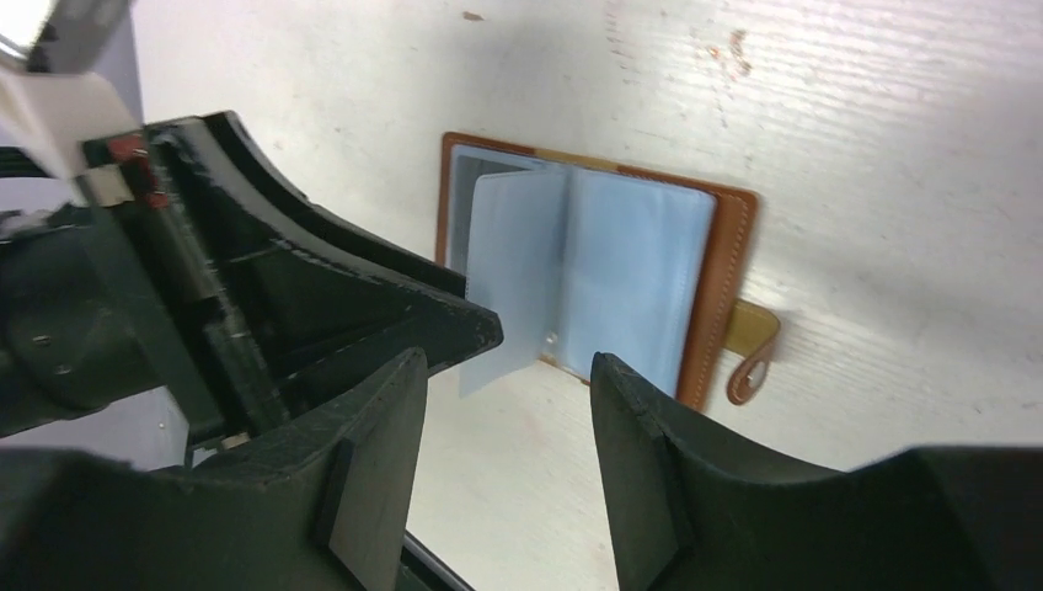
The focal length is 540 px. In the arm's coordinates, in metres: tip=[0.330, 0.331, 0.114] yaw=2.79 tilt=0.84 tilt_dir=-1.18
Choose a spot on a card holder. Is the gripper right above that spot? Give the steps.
Card holder: at (683, 253)
Where the gripper would land: (653, 282)
Gap right in the image ≈ 0.012 m
Gap up in the image ≈ 0.014 m
Image right, in the arm's axes = (cos(yaw), sin(yaw)) = (cos(2.79), sin(2.79)) = (-0.939, 0.344)
Image up, in the arm's axes = (-sin(yaw), cos(yaw)) = (-0.344, -0.939)
Move = gap right × image right + gap up × image up = 0.012 × (-0.939, 0.344) + 0.014 × (-0.344, -0.939) = (-0.016, -0.009) m
Target = tip + move = (0.330, 0.331) + (-0.016, -0.009) = (0.314, 0.322) m
Distance to move = √((-0.016)² + (-0.009)²) = 0.018 m
Lined up (within 0.02 m)? 0.018 < 0.02, so yes
